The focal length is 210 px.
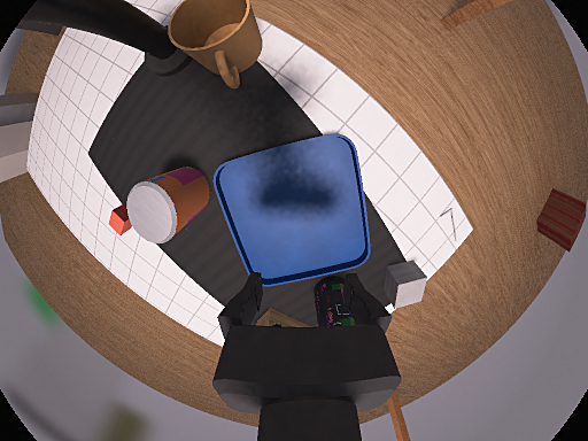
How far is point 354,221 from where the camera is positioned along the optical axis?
0.313m

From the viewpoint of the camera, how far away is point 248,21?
13.8cm

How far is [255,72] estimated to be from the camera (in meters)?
0.234

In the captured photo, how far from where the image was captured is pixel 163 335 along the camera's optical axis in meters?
1.597

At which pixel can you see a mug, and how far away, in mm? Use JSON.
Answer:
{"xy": [214, 26], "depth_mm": 190}

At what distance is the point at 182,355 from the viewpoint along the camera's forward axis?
5.645 ft

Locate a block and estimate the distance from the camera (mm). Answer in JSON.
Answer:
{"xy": [404, 284], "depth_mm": 296}

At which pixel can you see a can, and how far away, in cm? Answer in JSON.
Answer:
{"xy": [167, 203], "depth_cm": 18.8}

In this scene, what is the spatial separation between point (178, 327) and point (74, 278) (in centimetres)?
151.2

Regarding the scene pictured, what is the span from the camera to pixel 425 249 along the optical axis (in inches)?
13.38

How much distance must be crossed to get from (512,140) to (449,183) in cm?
83.1

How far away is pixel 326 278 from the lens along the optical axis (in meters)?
0.351

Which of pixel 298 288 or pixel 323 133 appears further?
pixel 298 288

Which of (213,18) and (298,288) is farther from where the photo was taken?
(298,288)

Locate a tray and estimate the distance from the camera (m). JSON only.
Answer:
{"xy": [296, 209], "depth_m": 0.305}

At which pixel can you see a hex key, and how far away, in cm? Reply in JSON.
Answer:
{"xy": [451, 219], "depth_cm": 31.7}

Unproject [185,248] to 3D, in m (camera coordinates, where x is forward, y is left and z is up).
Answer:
(0.333, 0.190, -0.049)

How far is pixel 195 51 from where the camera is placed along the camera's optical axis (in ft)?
0.467

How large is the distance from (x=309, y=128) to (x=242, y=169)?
0.108 metres

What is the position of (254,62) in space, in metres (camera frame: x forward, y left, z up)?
(0.228, 0.054, 0.215)

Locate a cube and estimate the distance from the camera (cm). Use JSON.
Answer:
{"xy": [120, 219], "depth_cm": 27.5}

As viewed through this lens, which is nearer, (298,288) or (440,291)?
(298,288)

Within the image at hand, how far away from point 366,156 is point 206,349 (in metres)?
2.123
